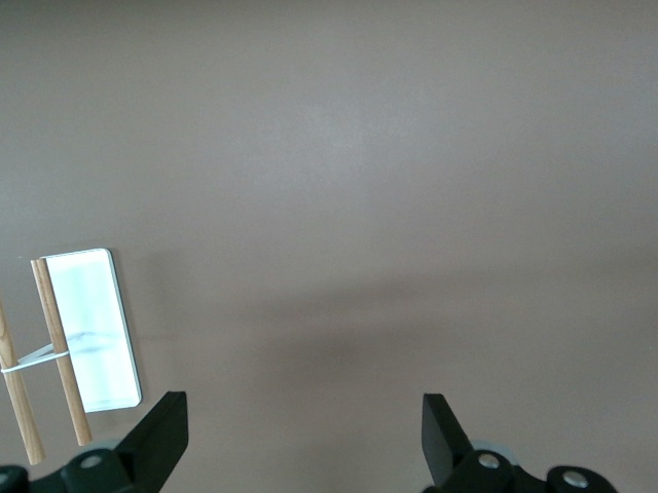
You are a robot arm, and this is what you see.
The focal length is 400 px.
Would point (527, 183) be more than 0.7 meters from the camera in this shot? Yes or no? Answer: no
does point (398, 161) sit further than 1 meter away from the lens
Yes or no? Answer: no
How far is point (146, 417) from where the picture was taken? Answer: 0.129 meters
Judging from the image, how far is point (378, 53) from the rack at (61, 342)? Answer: 0.540 meters
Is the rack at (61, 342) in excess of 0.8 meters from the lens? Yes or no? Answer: no
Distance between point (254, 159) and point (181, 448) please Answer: 0.445 meters
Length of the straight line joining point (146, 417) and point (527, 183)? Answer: 0.537 meters
